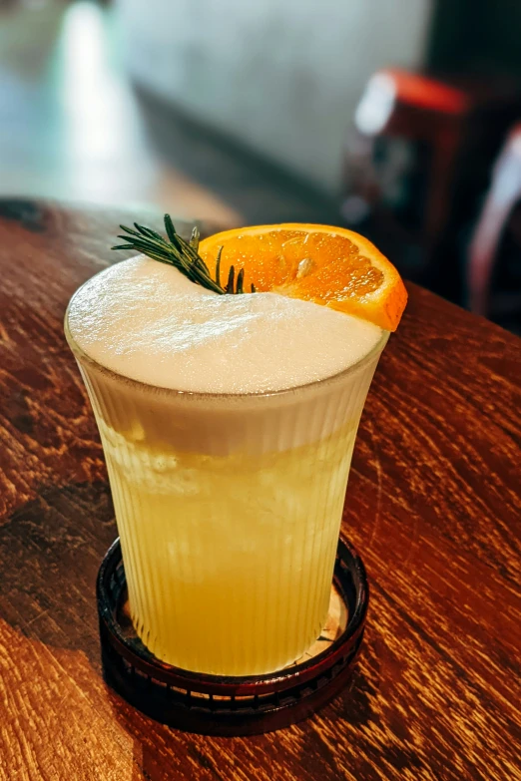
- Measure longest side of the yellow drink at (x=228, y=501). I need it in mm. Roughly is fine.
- Approximately 110 mm
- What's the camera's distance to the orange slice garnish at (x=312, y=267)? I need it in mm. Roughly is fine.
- Approximately 380 mm
